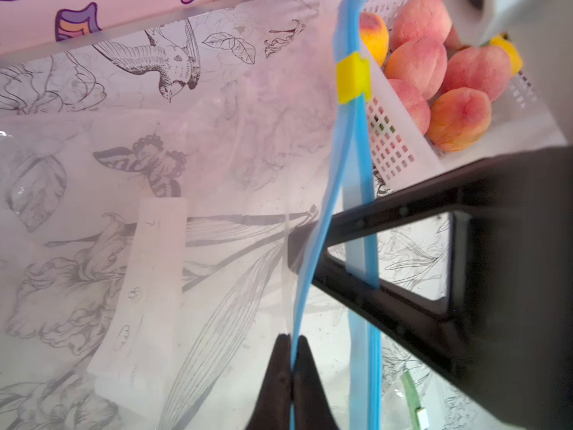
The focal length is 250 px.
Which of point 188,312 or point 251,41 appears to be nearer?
point 188,312

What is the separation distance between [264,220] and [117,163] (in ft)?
0.498

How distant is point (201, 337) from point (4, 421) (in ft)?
0.453

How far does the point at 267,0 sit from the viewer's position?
348mm

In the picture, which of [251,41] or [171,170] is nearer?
[171,170]

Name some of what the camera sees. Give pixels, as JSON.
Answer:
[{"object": "clear bag", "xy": [216, 180]}]

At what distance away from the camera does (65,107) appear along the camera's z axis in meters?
0.253

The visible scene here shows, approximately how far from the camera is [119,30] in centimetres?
29.4

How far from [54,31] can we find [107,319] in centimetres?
29.6

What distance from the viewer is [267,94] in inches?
12.11

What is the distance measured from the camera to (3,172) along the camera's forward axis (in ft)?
0.750

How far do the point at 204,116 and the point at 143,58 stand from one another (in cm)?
9.3

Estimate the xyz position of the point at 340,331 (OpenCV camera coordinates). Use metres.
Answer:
(0.053, 0.108, 0.255)

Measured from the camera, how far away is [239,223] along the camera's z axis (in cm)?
26.1

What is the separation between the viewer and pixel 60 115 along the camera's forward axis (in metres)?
0.250

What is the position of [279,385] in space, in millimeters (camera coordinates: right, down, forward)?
(-2, 44, 71)

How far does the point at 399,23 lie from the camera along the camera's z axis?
321mm

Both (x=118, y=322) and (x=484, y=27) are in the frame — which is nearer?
(x=484, y=27)
